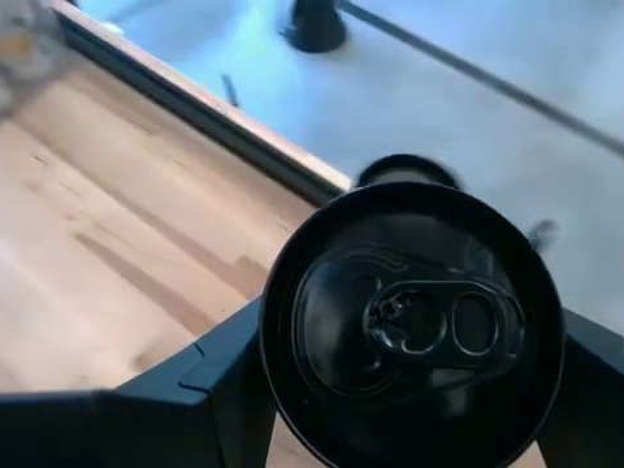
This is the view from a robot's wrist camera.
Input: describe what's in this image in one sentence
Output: A dark drink can is seen from above near the gripper, with a light wooden surface on the left and a grey floor beyond its edge.
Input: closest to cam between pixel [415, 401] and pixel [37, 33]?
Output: pixel [415, 401]
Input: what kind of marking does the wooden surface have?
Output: It has darker brown streaks running along the pale wood.
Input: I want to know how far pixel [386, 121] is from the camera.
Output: ~1604 mm
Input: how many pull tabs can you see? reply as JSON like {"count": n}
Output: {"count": 1}
